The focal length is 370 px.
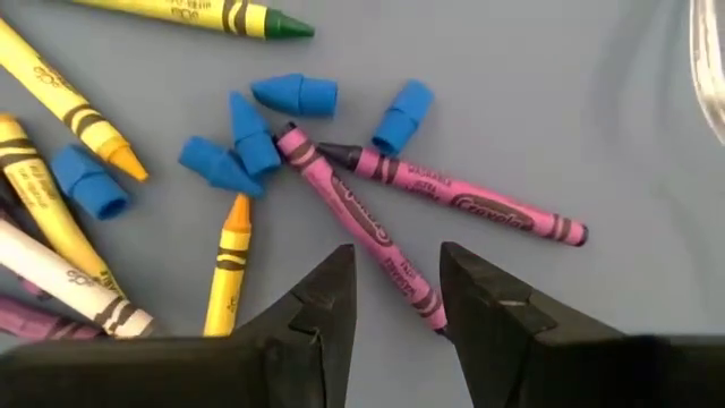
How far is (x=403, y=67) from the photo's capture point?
115mm

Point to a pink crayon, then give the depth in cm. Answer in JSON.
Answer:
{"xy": [357, 215], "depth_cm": 11.2}

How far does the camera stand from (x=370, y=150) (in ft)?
0.379

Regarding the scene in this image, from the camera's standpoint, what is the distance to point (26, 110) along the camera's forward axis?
0.104m

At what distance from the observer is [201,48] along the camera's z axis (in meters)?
0.108

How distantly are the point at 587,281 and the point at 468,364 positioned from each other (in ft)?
0.231

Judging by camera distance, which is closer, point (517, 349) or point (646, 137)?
point (517, 349)

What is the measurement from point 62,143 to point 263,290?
0.072m

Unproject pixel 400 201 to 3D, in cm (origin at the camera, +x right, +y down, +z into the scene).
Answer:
(1.3, -0.1, 11.8)

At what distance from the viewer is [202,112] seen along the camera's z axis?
0.110 m

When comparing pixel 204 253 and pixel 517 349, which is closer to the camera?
pixel 517 349

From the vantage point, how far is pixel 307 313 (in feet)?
0.214

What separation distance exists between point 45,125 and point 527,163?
14.7 cm

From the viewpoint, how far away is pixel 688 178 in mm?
128

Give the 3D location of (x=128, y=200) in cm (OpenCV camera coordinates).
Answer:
(-6.7, -0.1, 10.6)

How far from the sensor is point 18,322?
0.104m
